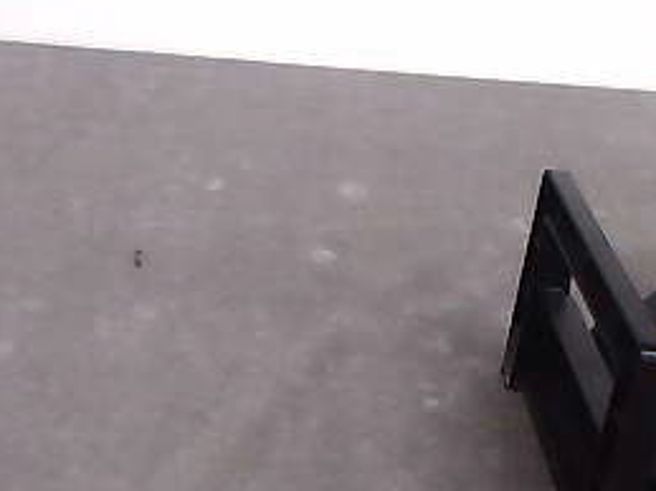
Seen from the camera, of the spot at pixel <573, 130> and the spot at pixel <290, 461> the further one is the spot at pixel <573, 130>.
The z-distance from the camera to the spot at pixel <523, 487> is 35.3 cm.
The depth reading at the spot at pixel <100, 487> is 33.4 cm.
